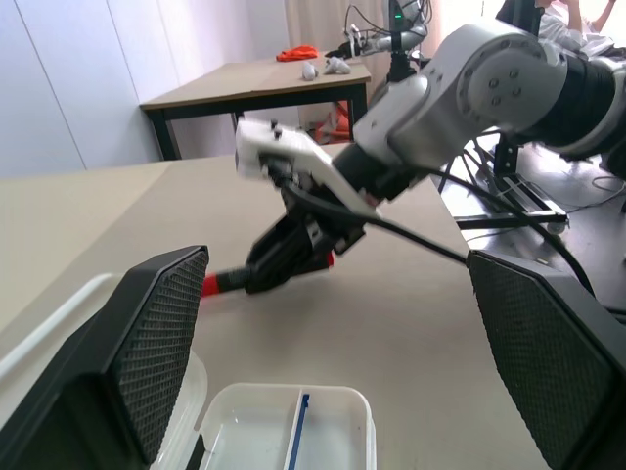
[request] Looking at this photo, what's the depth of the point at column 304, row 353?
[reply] approx. 25.7 cm
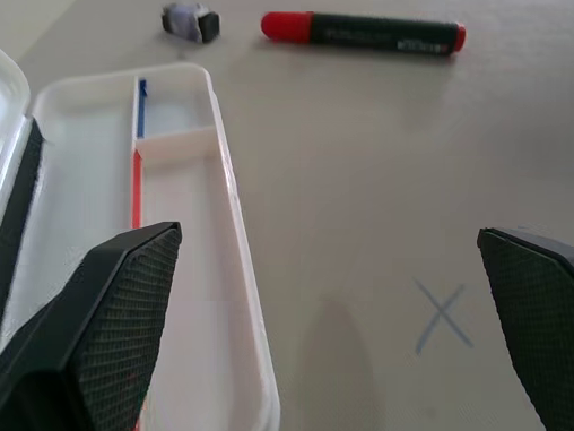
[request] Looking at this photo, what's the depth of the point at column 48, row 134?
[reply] approx. 22.7 cm
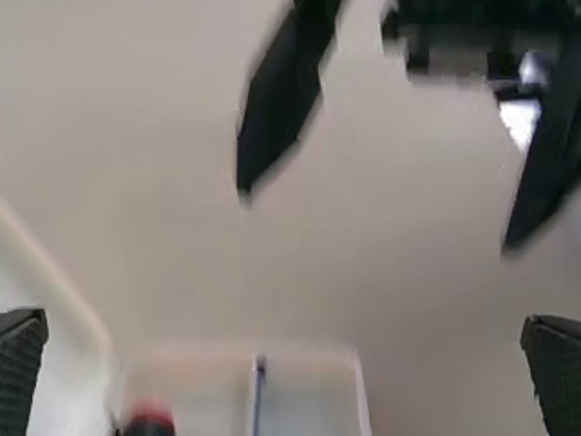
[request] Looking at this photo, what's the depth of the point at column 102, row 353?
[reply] approx. 24.9 cm
